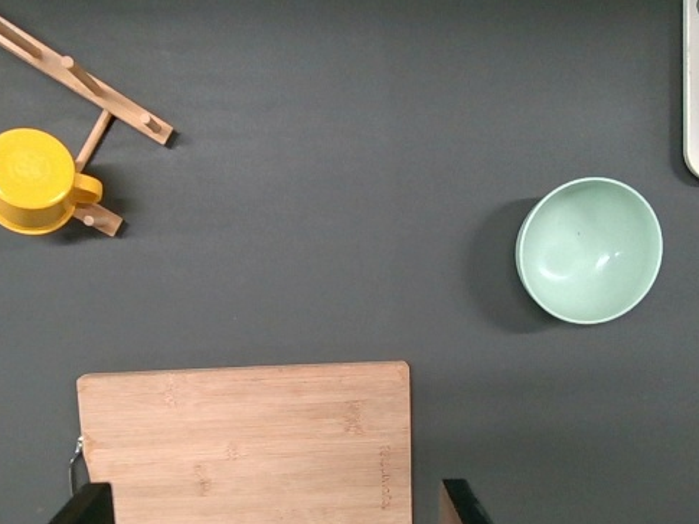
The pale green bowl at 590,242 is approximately 131mm in width.
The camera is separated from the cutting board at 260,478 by 570mm.
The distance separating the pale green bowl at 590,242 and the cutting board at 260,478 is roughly 409mm.
